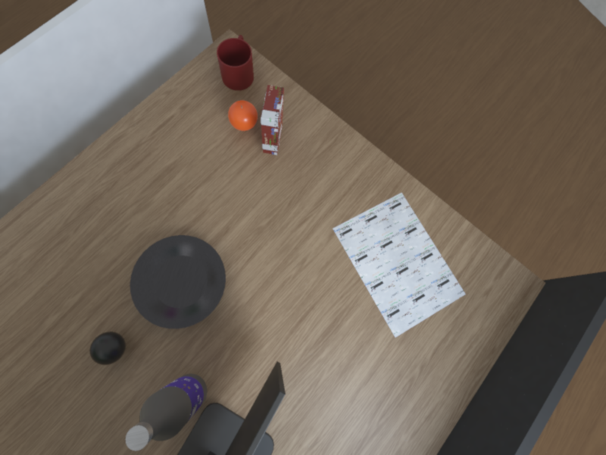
further back: the bottle seen at (x=167, y=411) or pixel (x=491, y=228) = pixel (x=491, y=228)
depth at pixel (x=507, y=233) = 1943 millimetres
viewer distance to the box seen at (x=272, y=119) = 757 millimetres
range delta pixel (x=479, y=77) minus the mug seen at (x=235, y=57) = 1246 millimetres
pixel (x=419, y=170) z-depth = 1997 millimetres
the ball seen at (x=107, y=348) observed depth = 708 millimetres
pixel (x=454, y=197) depth from viewpoint = 1972 millimetres
pixel (x=29, y=356) depth = 751 millimetres
